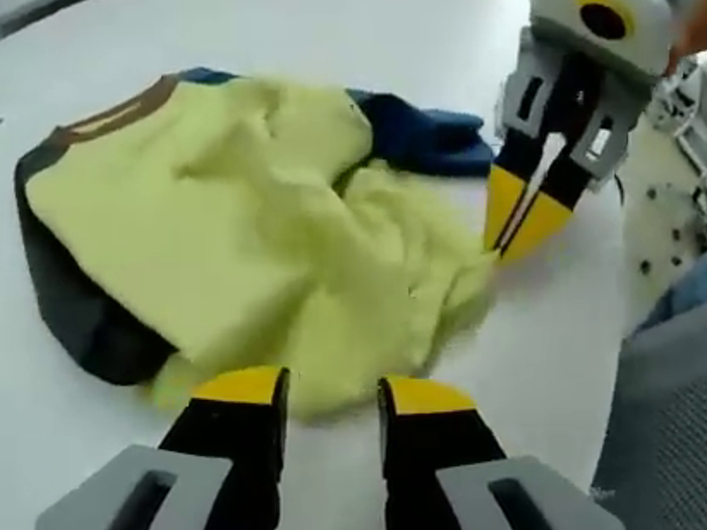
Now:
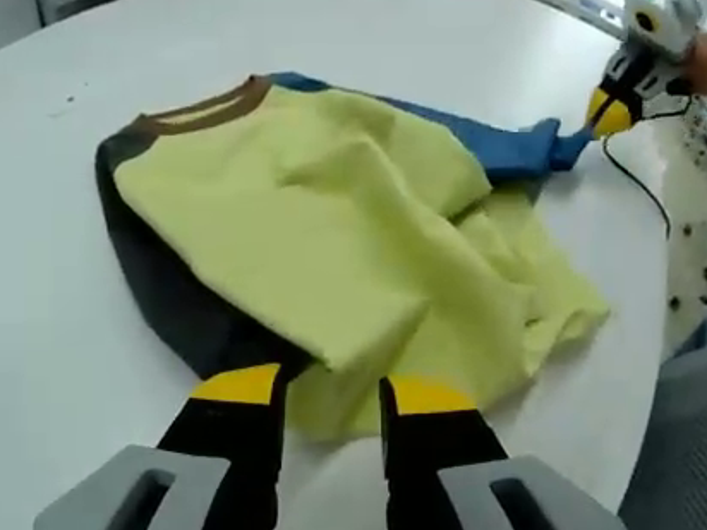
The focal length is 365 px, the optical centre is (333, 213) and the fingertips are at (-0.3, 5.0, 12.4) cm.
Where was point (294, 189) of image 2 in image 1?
[186, 183]
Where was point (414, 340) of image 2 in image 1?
[296, 322]
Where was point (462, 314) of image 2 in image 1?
[346, 290]
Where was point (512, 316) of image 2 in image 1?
[395, 285]
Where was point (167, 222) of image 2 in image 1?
[69, 229]
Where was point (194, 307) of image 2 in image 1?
[83, 308]
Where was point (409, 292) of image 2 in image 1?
[287, 272]
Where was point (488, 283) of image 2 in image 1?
[369, 254]
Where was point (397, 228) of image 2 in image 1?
[280, 209]
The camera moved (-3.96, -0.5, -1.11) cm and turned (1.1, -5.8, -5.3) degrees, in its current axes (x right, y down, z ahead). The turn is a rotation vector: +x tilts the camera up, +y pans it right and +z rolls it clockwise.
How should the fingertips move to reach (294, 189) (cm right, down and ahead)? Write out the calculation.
Same point in image 1: (186, 183)
Lens distortion: too large to triangulate
Estimated depth ≈ 23.2 cm
Right of the camera = (x − centre x) × depth ÷ focal length = (294 − 333) × 23.2 ÷ 365 = -2.5 cm
Down from the camera = (y − centre y) × depth ÷ focal length = (189 − 213) × 23.2 ÷ 365 = -1.5 cm
From the fingertips = (right, down, depth) − fingertips = (-2.5, -1.5, 23.2) − (-0.3, 5.0, 12.4) = (-2.2, -6.5, 10.8) cm
Is that point where the fingertips would close? no
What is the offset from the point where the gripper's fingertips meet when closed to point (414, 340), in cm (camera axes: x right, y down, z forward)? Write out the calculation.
Same point in image 1: (296, 322)
Lens distortion: small
Without the rotation = (296, 322) rotated by (-1.1, 5.8, 5.3) degrees = (323, 327)
Disparity in x = 323 − 414 = -91 px
Pixels from centre = 323 − 333 = -10 px
Depth = (focal length × move right − pixels from centre × move ahead) ÷ disparity = (365 × (-3.96) − (-10) × (-1.11)) ÷ (-91) = (-1445.4 − 11.1) ÷ (-91) = -1456.5 ÷ (-91) = 16.0 cm
Right of the camera ≈ 3.8 cm
Down from the camera ≈ 5.9 cm
From the fingertips = (right, down, depth) − fingertips = (3.8, 5.9, 16.0) − (-0.3, 5.0, 12.4) = (4.1, 0.9, 3.6) cm
Is that point where the fingertips would close? no
